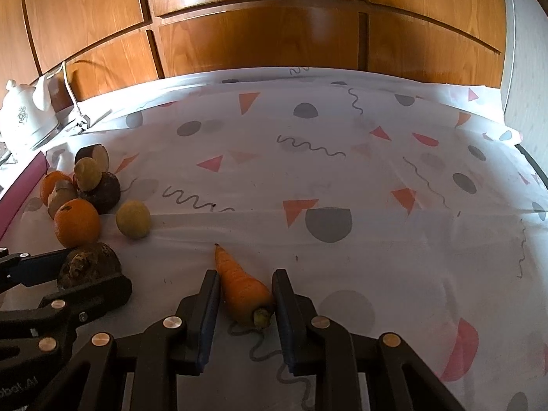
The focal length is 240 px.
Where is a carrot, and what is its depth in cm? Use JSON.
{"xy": [249, 300], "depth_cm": 10.0}
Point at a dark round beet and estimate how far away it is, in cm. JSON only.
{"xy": [91, 261], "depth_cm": 11.3}
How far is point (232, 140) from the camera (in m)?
0.240
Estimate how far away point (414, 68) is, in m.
0.308
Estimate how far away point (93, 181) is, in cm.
16.5
